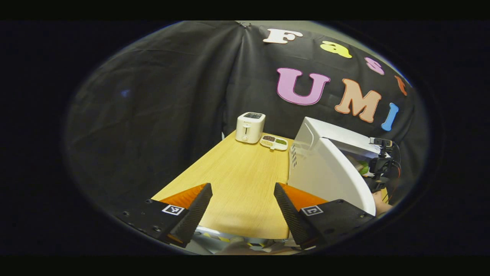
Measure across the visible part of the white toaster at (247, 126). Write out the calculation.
Actual size ≈ 13.8 cm
Edges: (236, 125), (262, 129)
Size in pixels = √((262 - 236)² + (129 - 125)²) = 26 px
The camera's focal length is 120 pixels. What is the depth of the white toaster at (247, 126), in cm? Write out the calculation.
Depth = focal length × actual size / size in pixels = 120 × 13.8 / 26 = 63.7 cm
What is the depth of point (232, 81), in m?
0.72
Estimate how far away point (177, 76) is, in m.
0.45
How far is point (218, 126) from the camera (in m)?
0.86
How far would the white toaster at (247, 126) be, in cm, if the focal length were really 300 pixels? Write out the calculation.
Depth = focal length × actual size / size in pixels = 300 × 13.8 / 26 = 159.2 cm
